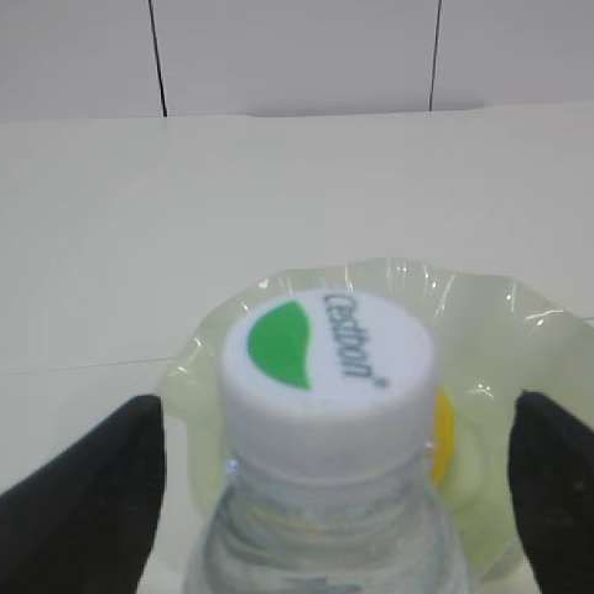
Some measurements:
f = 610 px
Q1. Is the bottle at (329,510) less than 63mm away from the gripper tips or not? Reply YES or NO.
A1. YES

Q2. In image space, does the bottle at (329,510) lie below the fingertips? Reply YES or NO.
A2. YES

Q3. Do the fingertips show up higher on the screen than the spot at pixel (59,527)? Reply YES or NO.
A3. YES

